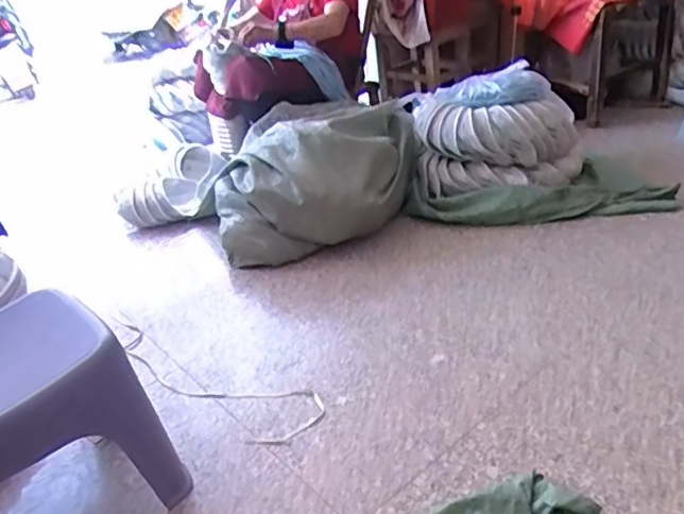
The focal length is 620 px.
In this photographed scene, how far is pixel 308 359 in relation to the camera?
1.385m

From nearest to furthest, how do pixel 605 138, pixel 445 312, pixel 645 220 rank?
pixel 445 312 < pixel 645 220 < pixel 605 138

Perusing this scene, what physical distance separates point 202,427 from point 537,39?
210.1cm

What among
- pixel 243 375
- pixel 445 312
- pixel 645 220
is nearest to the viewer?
pixel 243 375

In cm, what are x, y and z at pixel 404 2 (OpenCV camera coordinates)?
(23.8, -97.6, 238.7)

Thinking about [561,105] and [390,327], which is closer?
[390,327]

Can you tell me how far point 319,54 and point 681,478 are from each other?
1832 mm

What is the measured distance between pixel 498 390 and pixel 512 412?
2.50 inches

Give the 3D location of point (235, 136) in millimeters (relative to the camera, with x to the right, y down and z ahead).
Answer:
(-370, -418, 2160)

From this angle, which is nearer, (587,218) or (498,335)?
(498,335)

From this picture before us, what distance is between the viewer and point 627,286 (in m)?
1.489

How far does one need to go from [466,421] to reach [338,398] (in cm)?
25.8

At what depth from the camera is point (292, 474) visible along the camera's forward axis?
110.3 centimetres

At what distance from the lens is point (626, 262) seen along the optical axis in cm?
157.0

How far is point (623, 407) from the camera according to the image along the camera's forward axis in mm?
1161

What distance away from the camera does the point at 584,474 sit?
1.040 meters

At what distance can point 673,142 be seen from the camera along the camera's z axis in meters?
2.199

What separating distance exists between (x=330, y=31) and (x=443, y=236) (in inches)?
38.79

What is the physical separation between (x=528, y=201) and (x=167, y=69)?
157.0cm

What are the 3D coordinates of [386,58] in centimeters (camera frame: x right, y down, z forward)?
(18.1, -81.3, 255.5)

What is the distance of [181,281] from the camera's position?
1.657 metres

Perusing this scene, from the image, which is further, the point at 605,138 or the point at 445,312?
the point at 605,138

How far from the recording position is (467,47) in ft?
8.328
